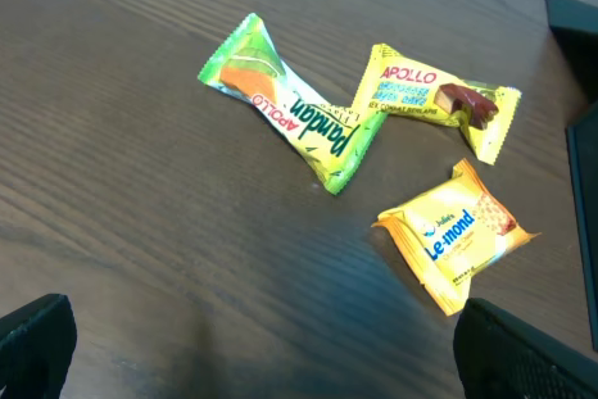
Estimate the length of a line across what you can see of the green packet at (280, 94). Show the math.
True size ≈ 11.8 cm
Edge pixels: (219, 47), (362, 156)
Apparent size = √((362 − 219)² + (156 − 47)²) = 180 px
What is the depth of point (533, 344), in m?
0.070
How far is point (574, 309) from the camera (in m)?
0.232
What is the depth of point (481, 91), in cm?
27.4
